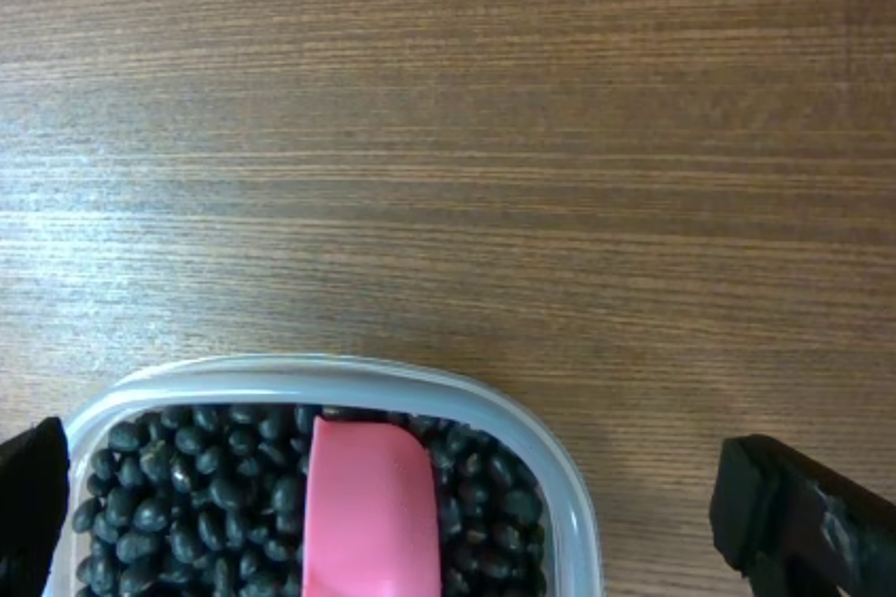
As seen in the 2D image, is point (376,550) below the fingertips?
Yes.
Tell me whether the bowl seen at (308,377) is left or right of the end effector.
Left.
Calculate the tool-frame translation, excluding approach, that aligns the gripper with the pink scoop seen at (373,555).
7 mm left, then 82 mm down.
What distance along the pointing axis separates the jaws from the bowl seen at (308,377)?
About 83 mm.
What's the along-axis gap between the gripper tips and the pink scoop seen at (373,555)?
About 51 mm.
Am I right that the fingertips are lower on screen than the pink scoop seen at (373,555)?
No.
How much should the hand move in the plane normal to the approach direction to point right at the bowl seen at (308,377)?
26 mm left, then 49 mm down.
